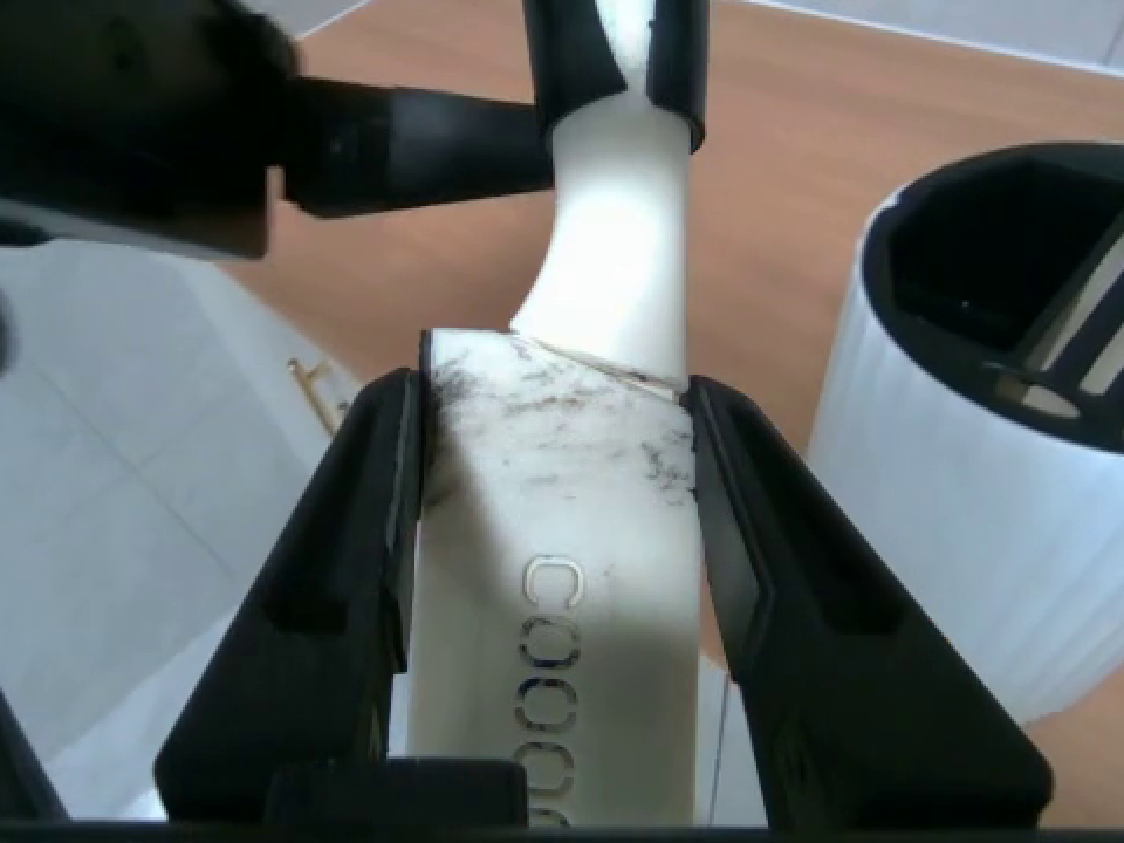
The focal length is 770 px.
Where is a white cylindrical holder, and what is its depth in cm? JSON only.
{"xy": [1054, 525], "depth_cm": 22.1}
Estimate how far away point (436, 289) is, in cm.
63.6
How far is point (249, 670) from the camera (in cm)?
7.8
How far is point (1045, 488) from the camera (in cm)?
21.5
